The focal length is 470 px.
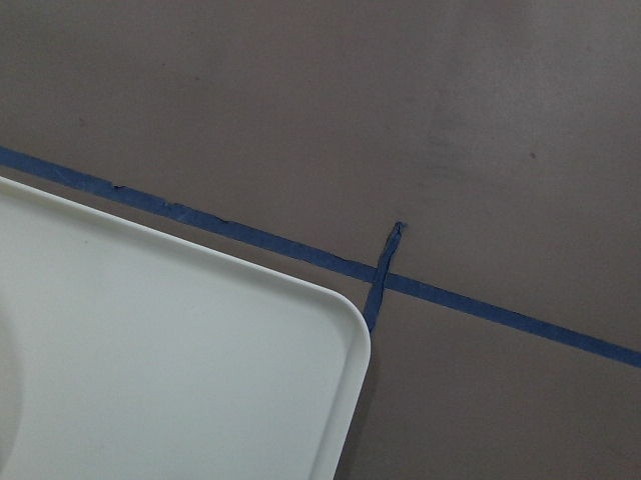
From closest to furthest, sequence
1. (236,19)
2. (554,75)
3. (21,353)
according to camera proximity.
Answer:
(21,353) < (236,19) < (554,75)

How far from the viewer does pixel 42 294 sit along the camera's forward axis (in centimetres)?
25.4

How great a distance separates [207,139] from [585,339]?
0.273m

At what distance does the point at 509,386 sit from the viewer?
0.293 meters

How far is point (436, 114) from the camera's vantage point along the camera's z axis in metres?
0.303

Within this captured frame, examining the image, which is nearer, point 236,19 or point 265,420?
point 265,420

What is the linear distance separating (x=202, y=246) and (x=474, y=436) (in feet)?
0.657

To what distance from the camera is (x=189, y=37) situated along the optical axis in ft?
0.927

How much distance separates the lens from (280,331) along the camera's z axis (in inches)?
10.69

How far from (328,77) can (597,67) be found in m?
0.194

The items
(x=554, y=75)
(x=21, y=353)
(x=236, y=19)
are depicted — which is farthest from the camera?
(x=554, y=75)

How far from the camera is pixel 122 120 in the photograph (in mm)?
272

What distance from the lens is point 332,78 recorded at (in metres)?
0.294

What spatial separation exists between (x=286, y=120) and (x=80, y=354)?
0.179 m

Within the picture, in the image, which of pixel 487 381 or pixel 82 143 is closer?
pixel 82 143

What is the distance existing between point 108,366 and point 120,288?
43 mm

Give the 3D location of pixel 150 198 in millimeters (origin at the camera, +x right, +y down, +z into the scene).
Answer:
(-99, -26, 270)

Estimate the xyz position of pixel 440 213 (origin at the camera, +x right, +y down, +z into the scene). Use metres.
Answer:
(0.076, -0.019, 0.297)

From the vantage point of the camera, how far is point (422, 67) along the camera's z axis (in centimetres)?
30.5

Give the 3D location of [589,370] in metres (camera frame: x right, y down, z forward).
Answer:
(0.175, 0.084, 0.303)

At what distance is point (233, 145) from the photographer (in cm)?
28.0

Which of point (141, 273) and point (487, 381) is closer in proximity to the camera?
point (141, 273)

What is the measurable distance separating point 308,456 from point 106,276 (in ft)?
0.503
